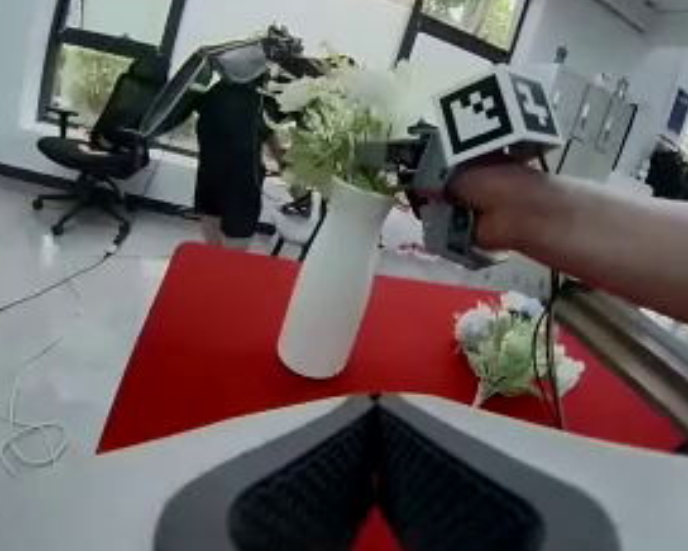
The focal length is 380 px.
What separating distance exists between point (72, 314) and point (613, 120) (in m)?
3.721

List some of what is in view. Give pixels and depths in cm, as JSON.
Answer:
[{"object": "vase", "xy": [332, 291], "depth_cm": 41.8}]

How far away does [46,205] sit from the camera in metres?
2.197

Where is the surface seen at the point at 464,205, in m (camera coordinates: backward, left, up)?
(-0.308, -0.101, 0.057)

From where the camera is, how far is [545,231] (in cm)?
26.9

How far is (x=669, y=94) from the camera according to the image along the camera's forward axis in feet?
9.249

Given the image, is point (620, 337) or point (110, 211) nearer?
point (110, 211)

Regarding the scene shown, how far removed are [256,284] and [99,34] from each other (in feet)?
9.740

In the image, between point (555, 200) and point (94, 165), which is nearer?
point (555, 200)

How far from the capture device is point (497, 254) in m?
0.324

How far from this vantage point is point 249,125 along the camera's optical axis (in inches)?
63.82

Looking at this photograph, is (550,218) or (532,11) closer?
(550,218)

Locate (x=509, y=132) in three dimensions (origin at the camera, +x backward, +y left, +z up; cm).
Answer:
(-24.4, -11.8, 10.0)

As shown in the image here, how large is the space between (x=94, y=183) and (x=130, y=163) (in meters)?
0.371

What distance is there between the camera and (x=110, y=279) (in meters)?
1.840

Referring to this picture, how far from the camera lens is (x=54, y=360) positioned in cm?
131.0

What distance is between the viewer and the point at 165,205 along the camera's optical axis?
2.651 metres

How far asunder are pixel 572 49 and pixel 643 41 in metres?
0.942
